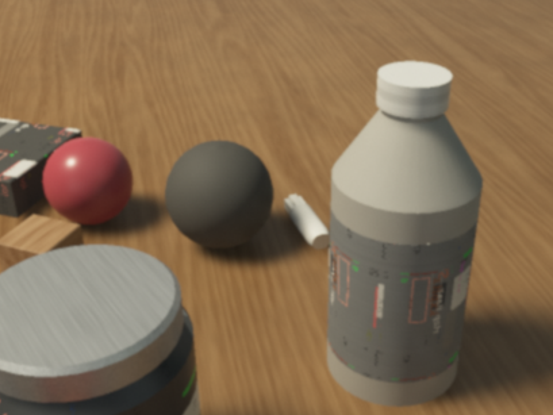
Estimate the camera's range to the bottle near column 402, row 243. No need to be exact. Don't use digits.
thirty-one centimetres
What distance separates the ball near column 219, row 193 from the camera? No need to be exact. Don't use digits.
forty-three centimetres
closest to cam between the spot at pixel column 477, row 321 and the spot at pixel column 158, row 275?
the spot at pixel column 158, row 275
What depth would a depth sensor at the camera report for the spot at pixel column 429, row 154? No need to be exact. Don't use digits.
thirty centimetres
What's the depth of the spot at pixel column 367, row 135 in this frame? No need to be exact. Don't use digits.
thirty-one centimetres
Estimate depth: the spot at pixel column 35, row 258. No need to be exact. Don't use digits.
twenty-nine centimetres
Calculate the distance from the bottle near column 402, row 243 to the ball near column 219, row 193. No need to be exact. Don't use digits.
fifteen centimetres
